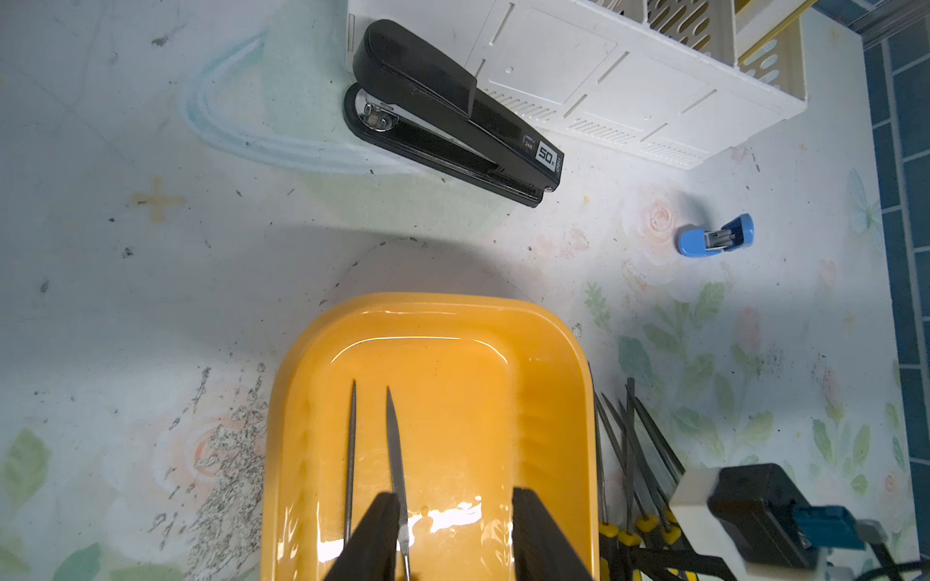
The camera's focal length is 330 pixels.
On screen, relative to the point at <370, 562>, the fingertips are higher.
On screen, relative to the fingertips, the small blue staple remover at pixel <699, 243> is higher.
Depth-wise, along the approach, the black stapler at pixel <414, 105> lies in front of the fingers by 150 millimetres.
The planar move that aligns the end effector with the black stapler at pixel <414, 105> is 23 millimetres left and 102 millimetres up.
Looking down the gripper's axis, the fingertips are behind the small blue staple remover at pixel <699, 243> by 238 millimetres.
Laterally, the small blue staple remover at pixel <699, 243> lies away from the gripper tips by 231 millimetres right.
